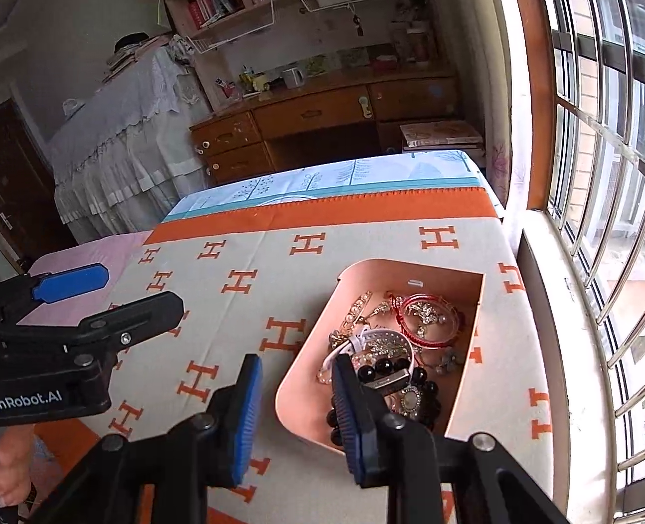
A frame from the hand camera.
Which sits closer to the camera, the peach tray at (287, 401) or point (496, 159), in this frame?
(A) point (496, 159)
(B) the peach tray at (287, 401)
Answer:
B
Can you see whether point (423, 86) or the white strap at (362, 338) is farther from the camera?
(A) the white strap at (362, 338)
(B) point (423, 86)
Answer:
B
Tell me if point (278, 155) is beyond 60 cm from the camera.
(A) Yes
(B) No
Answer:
A
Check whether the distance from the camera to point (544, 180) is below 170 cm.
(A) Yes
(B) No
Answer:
A
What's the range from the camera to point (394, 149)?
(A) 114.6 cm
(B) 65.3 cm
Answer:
A
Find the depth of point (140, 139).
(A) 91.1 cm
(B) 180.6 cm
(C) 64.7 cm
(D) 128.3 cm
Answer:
D
